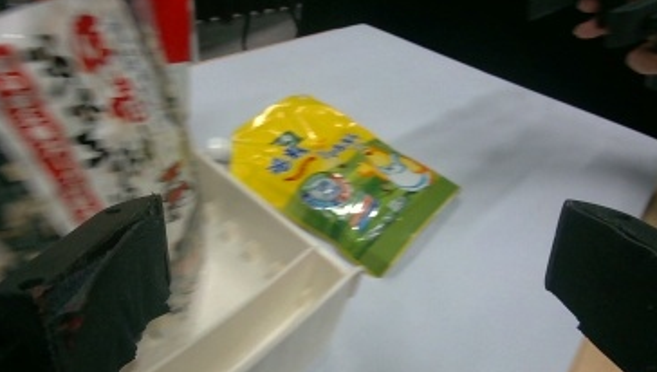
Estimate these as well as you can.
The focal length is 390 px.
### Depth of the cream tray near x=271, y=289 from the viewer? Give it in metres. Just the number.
0.203

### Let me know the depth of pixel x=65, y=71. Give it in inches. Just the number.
5.5

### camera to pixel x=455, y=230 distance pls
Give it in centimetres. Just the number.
32.9

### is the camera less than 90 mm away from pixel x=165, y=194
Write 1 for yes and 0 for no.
0

